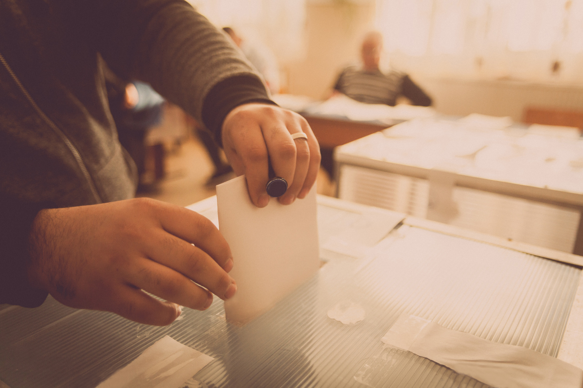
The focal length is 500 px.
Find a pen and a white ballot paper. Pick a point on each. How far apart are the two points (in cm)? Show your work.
Pen: pixel (275, 184), depth ≈ 47.2 cm
White ballot paper: pixel (266, 248), depth ≈ 49.3 cm
Difference across the image ≈ 6.3 cm
Depth difference = 49.3 - 47.2 = 2.1 cm
Distance = sqrt(difference across the image^2 + depth difference^2) = sqrt(6.3^2 + 2.1^2) = 6.6 cm
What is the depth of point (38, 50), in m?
0.541
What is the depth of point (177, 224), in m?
0.381
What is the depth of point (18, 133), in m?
0.507
